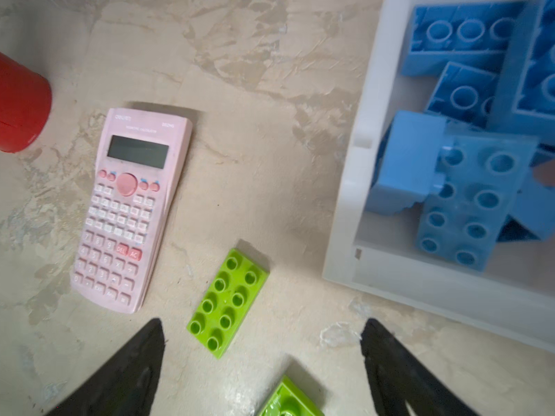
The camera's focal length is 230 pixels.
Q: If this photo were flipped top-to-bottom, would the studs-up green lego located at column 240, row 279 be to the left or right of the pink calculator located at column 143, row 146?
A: right
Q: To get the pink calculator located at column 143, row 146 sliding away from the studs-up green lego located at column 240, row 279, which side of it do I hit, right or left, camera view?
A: right
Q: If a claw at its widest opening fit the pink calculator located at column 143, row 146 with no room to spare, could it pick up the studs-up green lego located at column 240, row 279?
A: yes
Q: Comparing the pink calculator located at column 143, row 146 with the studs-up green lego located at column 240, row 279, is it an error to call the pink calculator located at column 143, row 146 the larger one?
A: no
